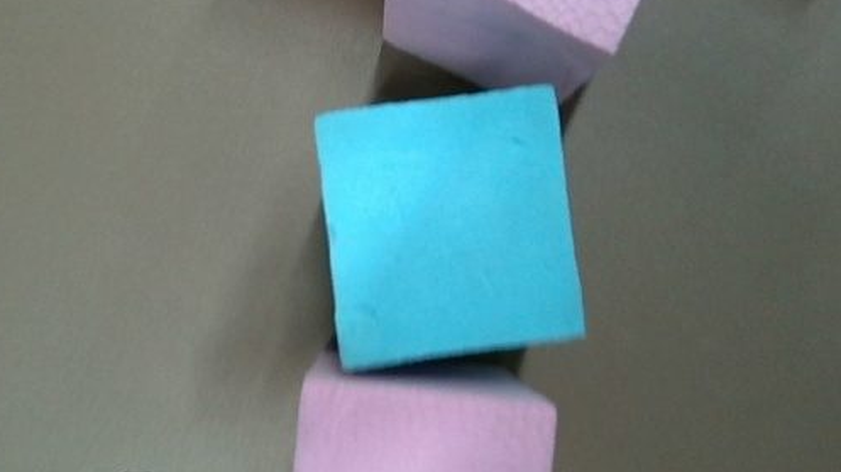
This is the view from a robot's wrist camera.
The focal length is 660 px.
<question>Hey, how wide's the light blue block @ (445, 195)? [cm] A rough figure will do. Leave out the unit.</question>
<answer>6</answer>
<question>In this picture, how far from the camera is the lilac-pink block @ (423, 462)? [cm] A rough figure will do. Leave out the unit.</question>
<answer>15</answer>
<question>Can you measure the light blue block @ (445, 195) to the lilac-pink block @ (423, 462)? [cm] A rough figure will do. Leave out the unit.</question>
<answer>6</answer>
